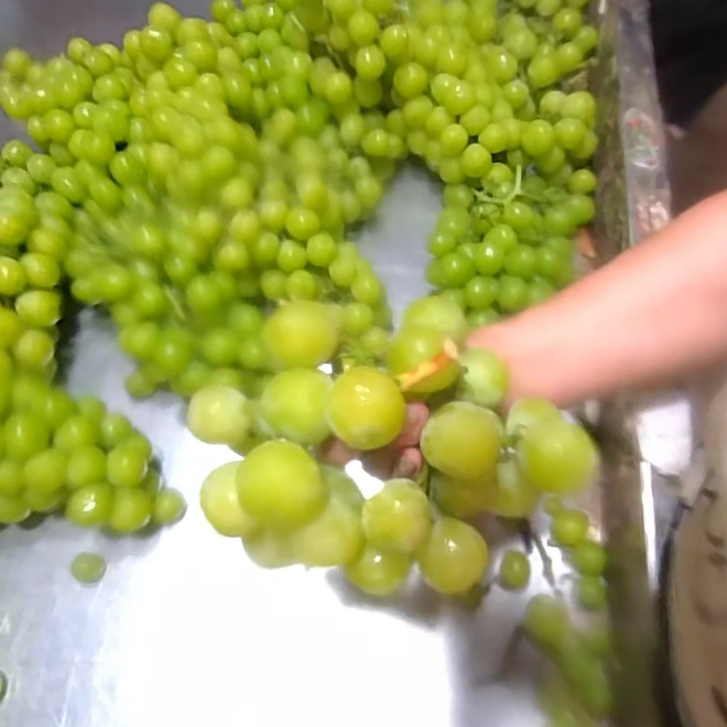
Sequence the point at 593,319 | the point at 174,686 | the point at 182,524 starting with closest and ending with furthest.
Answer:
the point at 593,319 → the point at 174,686 → the point at 182,524

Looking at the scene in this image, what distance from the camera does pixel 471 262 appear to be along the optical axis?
1.565ft

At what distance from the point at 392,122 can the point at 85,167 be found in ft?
0.94

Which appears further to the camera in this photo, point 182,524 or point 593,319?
point 182,524

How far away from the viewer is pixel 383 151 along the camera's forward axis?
58.1cm

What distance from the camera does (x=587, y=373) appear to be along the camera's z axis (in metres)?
0.34

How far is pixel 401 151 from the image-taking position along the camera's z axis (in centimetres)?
58.6

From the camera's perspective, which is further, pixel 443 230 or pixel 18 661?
pixel 443 230

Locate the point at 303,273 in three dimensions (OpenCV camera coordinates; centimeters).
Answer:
(-4.8, -7.3, 49.5)

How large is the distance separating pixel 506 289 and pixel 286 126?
0.26m

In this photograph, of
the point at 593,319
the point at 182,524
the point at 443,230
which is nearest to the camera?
the point at 593,319

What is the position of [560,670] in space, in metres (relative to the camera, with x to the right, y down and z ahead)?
(0.128, 0.199, 0.398)

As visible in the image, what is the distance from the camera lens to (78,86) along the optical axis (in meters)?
0.55

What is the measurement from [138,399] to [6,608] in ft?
0.59

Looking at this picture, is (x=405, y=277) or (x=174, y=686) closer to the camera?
(x=174, y=686)

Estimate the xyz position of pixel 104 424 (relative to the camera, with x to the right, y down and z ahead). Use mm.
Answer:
(-191, 45, 451)

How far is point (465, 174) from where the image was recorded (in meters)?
0.56

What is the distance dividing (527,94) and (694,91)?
411 mm

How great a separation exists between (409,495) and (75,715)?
13.18 inches

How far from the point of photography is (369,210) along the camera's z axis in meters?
0.59

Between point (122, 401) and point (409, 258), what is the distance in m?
0.29

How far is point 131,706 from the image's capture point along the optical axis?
41.3cm

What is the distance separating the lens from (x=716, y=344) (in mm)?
333
